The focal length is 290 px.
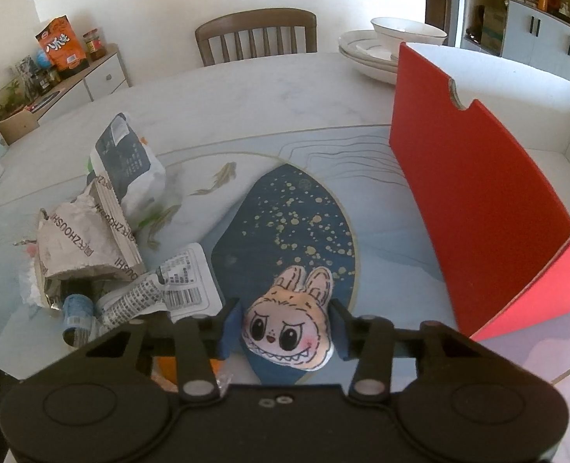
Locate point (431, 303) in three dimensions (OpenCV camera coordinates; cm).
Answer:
(9.5, 4.7, 16.8)

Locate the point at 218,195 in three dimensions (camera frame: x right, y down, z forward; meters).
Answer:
(-0.059, -0.032, 0.252)

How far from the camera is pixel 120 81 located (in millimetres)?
967

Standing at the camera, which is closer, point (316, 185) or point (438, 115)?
point (438, 115)

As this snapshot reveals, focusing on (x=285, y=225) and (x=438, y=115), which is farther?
(x=285, y=225)

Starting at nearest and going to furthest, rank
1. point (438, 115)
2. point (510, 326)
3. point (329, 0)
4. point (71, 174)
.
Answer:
1. point (510, 326)
2. point (438, 115)
3. point (71, 174)
4. point (329, 0)

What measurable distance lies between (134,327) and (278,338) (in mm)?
69

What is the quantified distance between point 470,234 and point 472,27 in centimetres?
302.8

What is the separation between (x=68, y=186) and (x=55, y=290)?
20.9cm

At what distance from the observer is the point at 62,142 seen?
0.410 meters

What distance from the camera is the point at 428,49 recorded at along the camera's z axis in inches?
7.52

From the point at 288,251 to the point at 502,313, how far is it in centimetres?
14.5

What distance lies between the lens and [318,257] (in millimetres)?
200

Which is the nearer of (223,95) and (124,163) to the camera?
(124,163)

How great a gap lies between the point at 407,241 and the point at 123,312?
20.5 centimetres

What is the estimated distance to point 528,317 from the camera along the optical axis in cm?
12.2

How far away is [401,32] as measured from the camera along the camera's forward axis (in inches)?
11.70

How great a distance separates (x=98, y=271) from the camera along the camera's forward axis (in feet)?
0.597

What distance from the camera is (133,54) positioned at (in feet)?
3.105

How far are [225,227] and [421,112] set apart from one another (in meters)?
0.177

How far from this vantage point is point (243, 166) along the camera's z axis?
0.898 feet

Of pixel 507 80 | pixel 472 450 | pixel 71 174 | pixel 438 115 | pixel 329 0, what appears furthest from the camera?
pixel 329 0

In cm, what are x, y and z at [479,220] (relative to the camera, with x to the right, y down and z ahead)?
(10.4, -0.6, 13.0)
